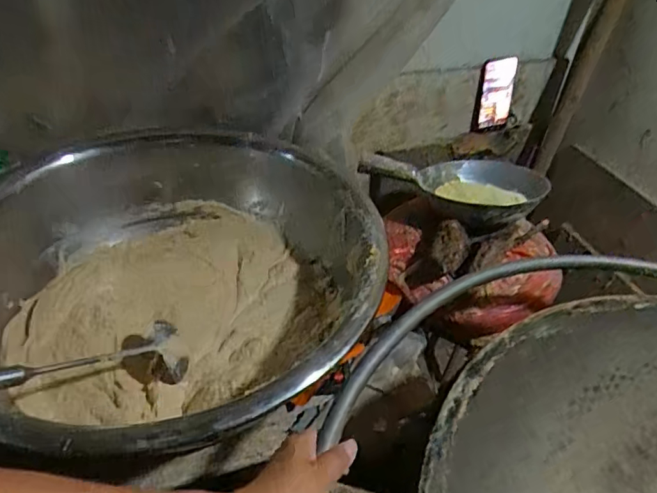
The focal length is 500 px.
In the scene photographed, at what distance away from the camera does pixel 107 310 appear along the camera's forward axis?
75.7 cm

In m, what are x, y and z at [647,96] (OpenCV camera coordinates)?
(0.653, -0.307, 1.026)

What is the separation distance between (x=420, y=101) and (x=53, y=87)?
689 mm

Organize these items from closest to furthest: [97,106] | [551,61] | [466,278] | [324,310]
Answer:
[466,278] → [324,310] → [97,106] → [551,61]

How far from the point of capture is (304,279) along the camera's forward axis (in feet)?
2.708

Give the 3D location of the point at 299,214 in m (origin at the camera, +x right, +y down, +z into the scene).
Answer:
(-0.053, -0.058, 0.913)

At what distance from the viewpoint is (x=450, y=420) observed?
0.461m

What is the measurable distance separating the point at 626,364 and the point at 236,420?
15.86 inches

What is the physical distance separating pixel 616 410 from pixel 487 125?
0.794 metres

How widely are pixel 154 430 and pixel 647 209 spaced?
1005mm

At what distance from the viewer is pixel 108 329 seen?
2.418 ft

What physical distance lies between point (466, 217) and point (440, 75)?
355 millimetres

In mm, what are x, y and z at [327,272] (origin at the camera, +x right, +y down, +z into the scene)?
(-2, 43, 831)

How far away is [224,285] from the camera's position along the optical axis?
2.737ft

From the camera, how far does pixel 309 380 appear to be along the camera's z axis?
524 mm

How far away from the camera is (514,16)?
100.9cm

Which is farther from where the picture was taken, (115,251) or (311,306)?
(115,251)

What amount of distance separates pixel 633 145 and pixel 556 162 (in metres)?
0.158

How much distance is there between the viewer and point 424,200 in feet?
2.963

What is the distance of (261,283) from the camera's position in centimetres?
84.7

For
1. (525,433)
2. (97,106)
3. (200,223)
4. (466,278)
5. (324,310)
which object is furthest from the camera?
(200,223)

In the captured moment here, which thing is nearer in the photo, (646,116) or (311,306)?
(311,306)

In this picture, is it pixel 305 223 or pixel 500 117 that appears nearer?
pixel 305 223
